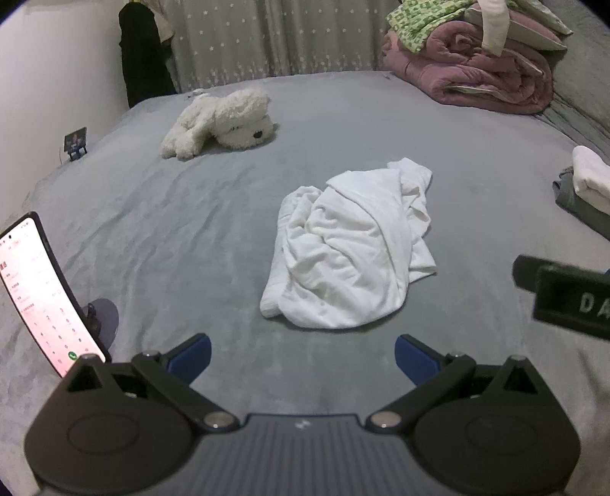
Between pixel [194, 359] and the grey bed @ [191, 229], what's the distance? Close to 26.4 centimetres.
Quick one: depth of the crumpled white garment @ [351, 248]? Roughly 24.3 centimetres.
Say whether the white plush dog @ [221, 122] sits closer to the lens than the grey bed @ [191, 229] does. nope
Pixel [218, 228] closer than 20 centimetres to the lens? nope
